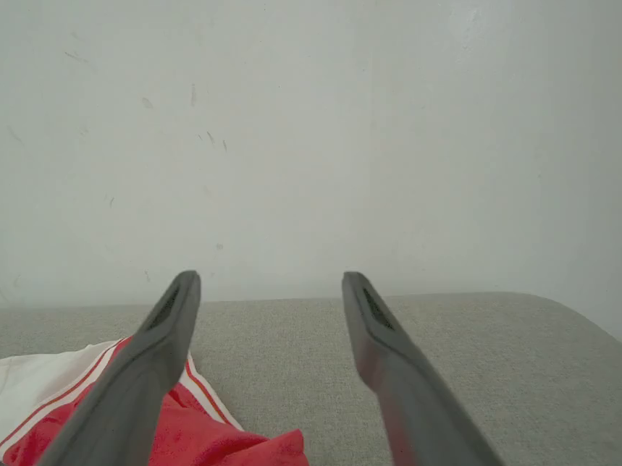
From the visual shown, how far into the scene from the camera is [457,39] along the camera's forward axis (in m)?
0.446

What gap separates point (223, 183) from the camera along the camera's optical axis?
49.9 cm

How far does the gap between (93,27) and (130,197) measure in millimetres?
221

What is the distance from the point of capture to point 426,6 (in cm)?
43.0

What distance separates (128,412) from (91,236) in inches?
21.62

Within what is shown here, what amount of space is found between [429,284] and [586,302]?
246 millimetres

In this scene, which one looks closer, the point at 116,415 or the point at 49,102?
the point at 116,415

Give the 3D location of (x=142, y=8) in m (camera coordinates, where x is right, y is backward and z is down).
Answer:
(-0.202, -0.406, -0.270)

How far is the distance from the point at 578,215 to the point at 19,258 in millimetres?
851

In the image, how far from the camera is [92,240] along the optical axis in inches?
20.53

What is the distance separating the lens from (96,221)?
0.509m

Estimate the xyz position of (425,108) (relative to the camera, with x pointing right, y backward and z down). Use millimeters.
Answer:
(146, -476, -159)

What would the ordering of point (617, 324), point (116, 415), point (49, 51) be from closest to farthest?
1. point (116, 415)
2. point (49, 51)
3. point (617, 324)

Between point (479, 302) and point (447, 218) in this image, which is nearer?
point (479, 302)

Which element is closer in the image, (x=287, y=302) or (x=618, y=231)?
(x=287, y=302)

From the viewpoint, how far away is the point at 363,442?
0.257 metres

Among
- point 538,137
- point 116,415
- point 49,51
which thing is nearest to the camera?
point 116,415

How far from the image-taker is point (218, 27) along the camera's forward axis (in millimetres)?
422

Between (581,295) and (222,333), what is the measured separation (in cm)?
54.8

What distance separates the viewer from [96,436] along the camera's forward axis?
0.185ft

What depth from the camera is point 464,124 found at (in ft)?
1.592

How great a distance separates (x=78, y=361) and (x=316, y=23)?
0.457 m

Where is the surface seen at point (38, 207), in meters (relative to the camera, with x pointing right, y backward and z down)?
(-0.411, -0.495, -0.039)
